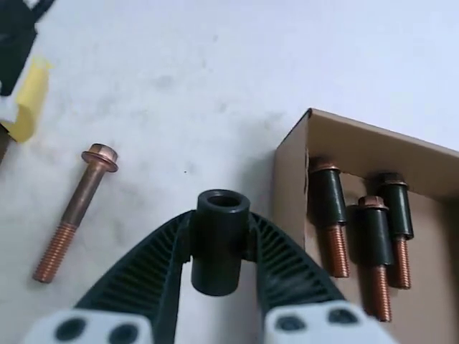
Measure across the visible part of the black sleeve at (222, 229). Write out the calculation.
True size: about 4.2 cm
Edges: (222, 190), (222, 296)
Size in pixels = 296 - 190 = 106 px
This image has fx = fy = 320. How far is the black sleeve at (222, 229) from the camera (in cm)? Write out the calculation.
Distance from the camera = focal length * true size / size in pixels = 320 * 4.2 / 106 = 12.7 cm
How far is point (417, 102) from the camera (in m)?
0.296
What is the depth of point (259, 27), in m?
0.278
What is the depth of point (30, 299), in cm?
15.5
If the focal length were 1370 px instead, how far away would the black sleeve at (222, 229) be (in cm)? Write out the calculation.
Distance from the camera = focal length * true size / size in pixels = 1370 * 4.2 / 106 = 54.3 cm
